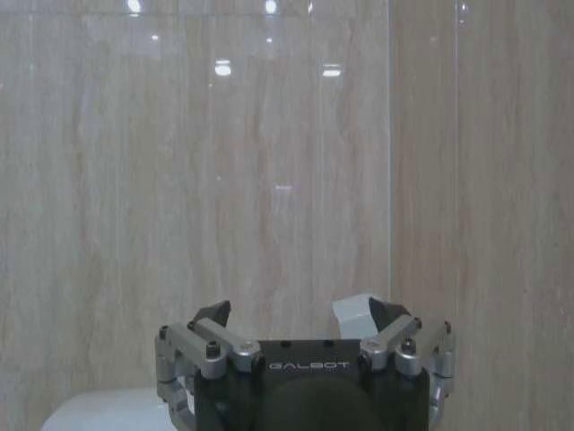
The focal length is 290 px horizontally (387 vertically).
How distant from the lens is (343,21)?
2.211ft

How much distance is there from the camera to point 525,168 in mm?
326

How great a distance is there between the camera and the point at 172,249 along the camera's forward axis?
25.95 inches

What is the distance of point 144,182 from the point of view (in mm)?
652

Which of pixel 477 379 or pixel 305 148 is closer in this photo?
pixel 477 379

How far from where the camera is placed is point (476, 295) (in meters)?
0.401

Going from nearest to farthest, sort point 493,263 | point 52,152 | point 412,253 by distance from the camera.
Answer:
point 493,263
point 412,253
point 52,152

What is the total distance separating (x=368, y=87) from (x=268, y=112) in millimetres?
238

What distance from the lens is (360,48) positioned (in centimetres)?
67.7

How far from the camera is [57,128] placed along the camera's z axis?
2.097 ft

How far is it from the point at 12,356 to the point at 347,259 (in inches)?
30.52

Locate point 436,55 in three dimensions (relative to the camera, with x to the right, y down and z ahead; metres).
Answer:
(0.249, -0.213, 0.496)

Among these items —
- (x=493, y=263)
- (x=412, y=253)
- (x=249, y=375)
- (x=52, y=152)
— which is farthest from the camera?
(x=52, y=152)

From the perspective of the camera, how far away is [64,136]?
0.640 metres

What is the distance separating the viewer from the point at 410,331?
0.512 ft

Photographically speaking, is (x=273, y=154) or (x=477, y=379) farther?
(x=273, y=154)

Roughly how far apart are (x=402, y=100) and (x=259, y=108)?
31.4 cm

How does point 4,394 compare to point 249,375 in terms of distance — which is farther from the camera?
point 4,394

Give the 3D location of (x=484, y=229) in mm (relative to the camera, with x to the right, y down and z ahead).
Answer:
(258, 9, 385)

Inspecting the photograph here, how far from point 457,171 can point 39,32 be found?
2.870 feet

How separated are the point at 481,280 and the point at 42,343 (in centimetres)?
87.0

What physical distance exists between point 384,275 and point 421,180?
8.28 inches

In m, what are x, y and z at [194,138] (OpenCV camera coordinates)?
(-0.221, -0.139, 0.656)
